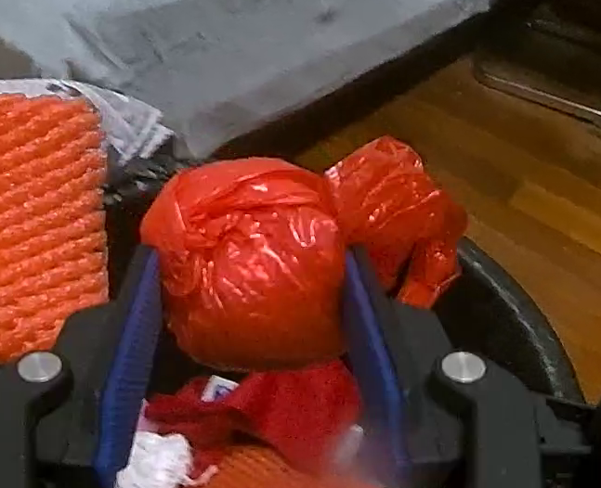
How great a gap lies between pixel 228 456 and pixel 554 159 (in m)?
1.12

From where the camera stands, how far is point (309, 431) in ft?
1.10

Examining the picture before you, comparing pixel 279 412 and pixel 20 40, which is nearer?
pixel 279 412

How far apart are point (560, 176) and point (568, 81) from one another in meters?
0.42

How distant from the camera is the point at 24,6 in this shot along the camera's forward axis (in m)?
0.72

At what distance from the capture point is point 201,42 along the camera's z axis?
842mm

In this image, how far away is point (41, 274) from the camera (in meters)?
0.18

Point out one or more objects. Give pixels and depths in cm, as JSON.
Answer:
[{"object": "trash bin", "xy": [517, 312], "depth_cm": 29.5}, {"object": "knotted red plastic bag", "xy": [249, 267], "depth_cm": 11.5}]

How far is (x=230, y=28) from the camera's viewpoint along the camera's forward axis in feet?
2.87

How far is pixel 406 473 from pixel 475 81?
5.018ft

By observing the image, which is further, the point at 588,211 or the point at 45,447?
the point at 588,211

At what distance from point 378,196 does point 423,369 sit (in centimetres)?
5.6

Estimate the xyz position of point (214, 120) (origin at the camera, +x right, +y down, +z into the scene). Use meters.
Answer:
(-0.144, -0.206, 0.931)

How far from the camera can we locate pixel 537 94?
137.3cm

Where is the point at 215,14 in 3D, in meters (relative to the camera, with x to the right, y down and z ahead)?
(-0.133, -0.359, 0.838)

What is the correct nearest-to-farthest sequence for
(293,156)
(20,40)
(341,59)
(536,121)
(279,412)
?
(279,412) < (20,40) < (341,59) < (293,156) < (536,121)

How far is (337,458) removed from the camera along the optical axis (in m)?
0.34

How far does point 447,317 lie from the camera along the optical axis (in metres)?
0.33
